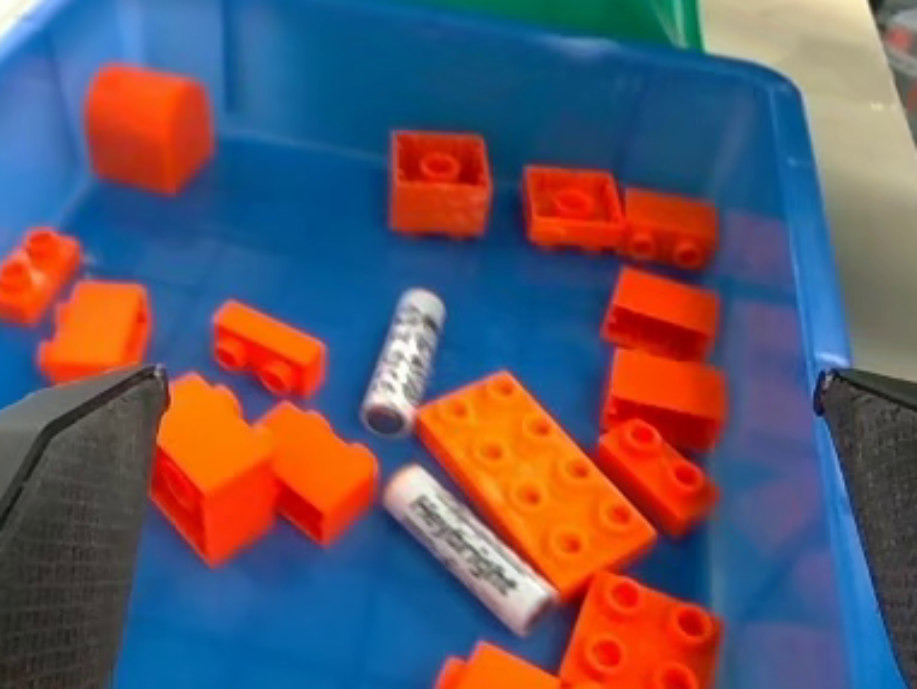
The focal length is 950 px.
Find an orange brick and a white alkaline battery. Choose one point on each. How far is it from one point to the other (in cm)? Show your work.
Orange brick: at (533, 480), depth ≈ 22.8 cm
White alkaline battery: at (424, 509), depth ≈ 22.2 cm
Difference in the image plane ≈ 2.7 cm
Depth difference = 22.8 − 22.2 = 0.6 cm
Distance = √(difference in the image plane² + depth difference²) = √(2.7² + 0.6²) = 2.8 cm
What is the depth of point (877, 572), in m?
0.09
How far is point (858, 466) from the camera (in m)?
0.09
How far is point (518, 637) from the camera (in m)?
0.21
